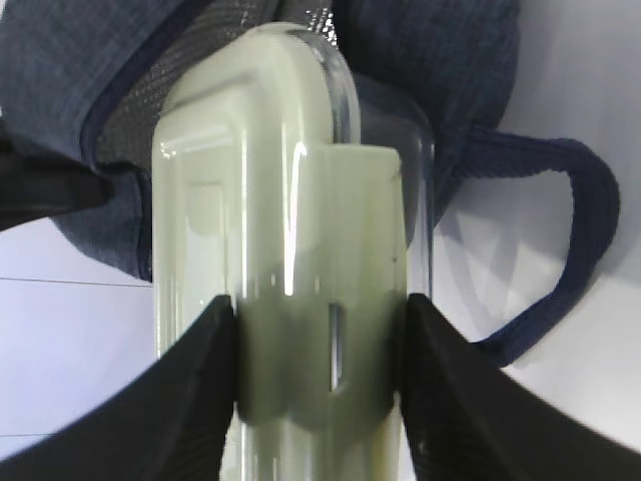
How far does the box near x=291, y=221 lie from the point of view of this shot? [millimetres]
97 millimetres
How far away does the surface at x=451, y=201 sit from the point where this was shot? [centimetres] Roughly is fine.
29 centimetres
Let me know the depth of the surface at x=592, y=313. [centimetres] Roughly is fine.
20 centimetres
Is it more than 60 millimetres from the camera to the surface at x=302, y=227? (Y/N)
Y
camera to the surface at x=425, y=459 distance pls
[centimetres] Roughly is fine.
9 centimetres
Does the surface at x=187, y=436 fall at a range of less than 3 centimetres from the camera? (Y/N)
N
